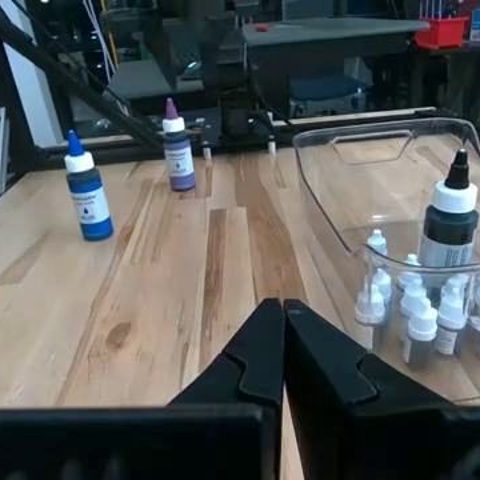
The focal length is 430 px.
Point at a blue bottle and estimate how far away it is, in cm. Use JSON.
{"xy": [84, 178], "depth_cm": 45.3}
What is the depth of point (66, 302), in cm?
38.5
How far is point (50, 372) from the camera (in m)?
0.31
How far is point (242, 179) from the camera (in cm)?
61.8
